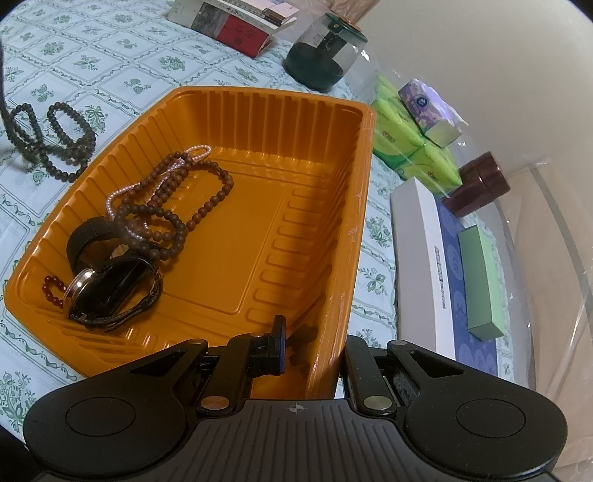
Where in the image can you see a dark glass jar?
(322, 59)

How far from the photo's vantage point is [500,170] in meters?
0.486

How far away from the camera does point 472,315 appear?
353 mm

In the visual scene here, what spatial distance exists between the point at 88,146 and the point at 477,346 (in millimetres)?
569

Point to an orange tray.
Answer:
[259,237]

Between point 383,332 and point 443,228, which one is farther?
point 443,228

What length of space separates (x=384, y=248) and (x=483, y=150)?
137.3 cm

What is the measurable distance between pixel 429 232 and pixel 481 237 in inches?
5.31

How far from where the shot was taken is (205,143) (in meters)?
0.269

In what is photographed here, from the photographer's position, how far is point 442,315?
0.309 m

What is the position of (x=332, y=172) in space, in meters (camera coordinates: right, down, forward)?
(0.035, -0.079, 0.252)

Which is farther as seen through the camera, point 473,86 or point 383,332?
point 473,86

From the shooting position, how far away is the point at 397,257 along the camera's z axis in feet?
1.243

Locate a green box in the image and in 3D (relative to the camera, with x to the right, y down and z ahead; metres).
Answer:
(481, 281), at (0.295, 0.039, 0.367)

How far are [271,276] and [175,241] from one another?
0.076m

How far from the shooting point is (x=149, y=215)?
203 millimetres

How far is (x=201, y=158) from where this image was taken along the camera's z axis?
0.255 m

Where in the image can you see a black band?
(88,237)

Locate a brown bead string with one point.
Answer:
[178, 207]

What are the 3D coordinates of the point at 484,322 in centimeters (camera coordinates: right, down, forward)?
(27.8, 9.6, 33.2)

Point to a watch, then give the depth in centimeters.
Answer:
(108, 292), 15.4 centimeters

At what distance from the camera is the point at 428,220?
0.383 m

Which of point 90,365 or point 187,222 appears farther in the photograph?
point 187,222
